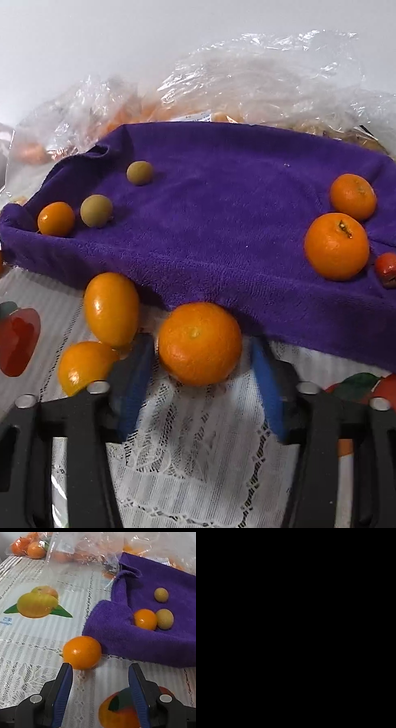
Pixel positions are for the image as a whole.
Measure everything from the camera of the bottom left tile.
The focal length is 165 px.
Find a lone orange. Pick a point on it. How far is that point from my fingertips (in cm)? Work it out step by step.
Where the fingertips would meet: at (100, 668), depth ≈ 13.1 cm
Lone orange: at (82, 652), depth ≈ 14.2 cm
Forward = object depth - fingertip depth = 14.2 - 13.1 = 1.1 cm
Right of the fingertips ≈ -1.6 cm
Down from the fingertips ≈ -1.2 cm
Distance = √(forward² + right² + down²) = √(1.1² + (-1.6)² + (-1.2)²) = 2.3 cm
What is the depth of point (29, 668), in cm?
14.3
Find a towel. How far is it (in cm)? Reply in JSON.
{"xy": [183, 622], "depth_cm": 23.5}
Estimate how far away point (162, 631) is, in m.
0.21
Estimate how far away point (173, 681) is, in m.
0.17
